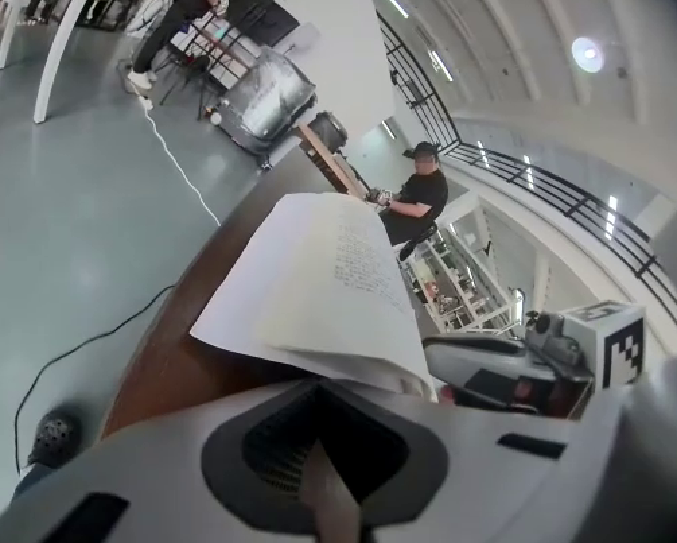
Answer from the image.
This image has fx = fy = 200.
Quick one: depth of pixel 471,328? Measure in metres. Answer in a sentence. Pixel 471,328 lies at roughly 2.089 metres from the camera.
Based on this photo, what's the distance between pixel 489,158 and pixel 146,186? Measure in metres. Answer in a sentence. From pixel 489,158 to pixel 146,186 it is 5.567 metres.
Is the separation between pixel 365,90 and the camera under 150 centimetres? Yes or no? No
